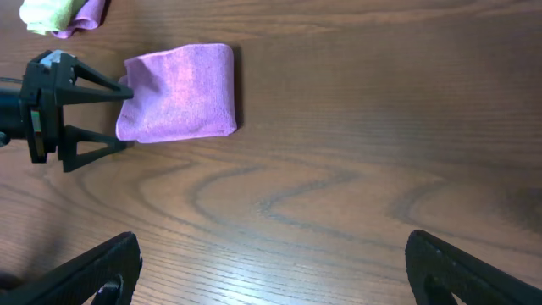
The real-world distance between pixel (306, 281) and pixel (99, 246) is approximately 23.2 cm.
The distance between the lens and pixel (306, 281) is 27.1 cm.
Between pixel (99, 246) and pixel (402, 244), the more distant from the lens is pixel (402, 244).
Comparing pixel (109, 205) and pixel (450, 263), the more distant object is pixel (109, 205).
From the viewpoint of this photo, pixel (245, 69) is 36.5 cm away.
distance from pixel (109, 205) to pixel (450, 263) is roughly 41.2 cm
